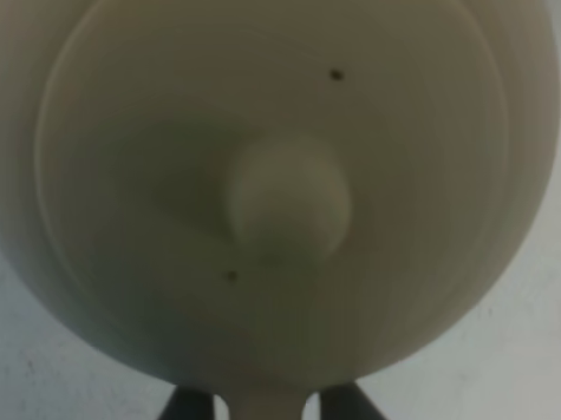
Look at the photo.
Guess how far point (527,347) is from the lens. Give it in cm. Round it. It's about 18 centimetres away.
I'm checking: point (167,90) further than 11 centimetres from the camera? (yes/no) no
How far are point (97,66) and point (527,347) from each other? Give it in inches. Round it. It comes to 5 inches.
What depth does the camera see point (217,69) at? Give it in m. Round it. I'd estimate 0.08 metres.
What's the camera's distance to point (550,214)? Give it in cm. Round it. I'd estimate 17 centimetres.
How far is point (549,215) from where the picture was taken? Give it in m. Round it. I'd say 0.17 metres.
